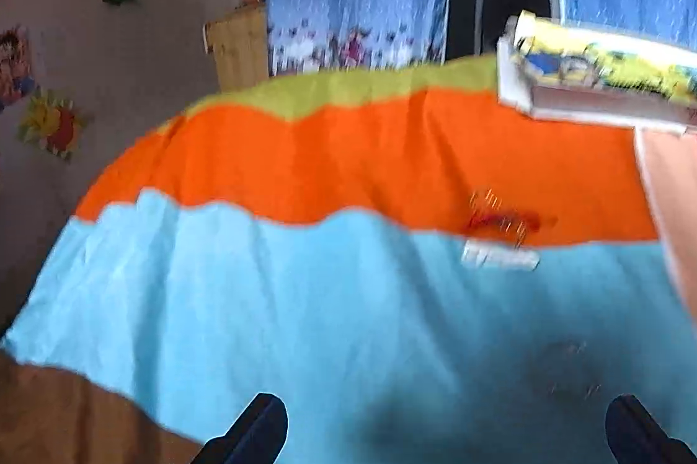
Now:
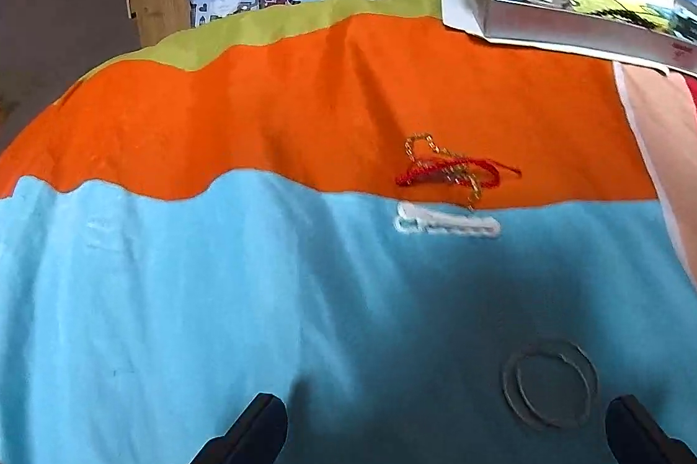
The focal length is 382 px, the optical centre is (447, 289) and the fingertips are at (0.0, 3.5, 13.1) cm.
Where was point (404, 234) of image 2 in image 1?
[468, 265]
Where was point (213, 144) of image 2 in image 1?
[319, 185]
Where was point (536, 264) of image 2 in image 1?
[565, 289]
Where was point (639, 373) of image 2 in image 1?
[637, 375]
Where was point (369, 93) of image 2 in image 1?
[443, 156]
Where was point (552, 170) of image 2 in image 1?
[580, 218]
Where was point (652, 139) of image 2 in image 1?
[663, 192]
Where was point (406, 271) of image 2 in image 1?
[469, 292]
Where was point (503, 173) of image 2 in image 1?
[544, 220]
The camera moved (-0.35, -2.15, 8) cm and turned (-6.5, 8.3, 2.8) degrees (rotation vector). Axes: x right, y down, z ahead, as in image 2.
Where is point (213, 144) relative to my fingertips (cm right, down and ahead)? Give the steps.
In image 1: (319, 185)
Lens distortion: too large to triangulate
Estimated depth ≈ 21.9 cm
Right of the camera ≈ -16.5 cm
Down from the camera ≈ -10.3 cm
Offset = (right, down, depth) - fingertips = (-16.5, -10.3, 21.9) - (0.0, 3.5, 13.1) = (-16.5, -13.8, 8.8) cm
Between the fingers? no
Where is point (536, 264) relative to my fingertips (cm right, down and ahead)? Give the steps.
In image 1: (565, 289)
Lens distortion: too large to triangulate
Estimated depth ≈ 20.2 cm
Right of the camera = (x - centre x) × depth / focal length = (536 - 447) × 20.2 / 382 = 4.7 cm
Down from the camera = (y - centre y) × depth / focal length = (264 - 289) × 20.2 / 382 = -1.3 cm
Offset = (right, down, depth) - fingertips = (4.7, -1.3, 20.2) - (0.0, 3.5, 13.1) = (4.7, -4.8, 7.1) cm
Between the fingers? no
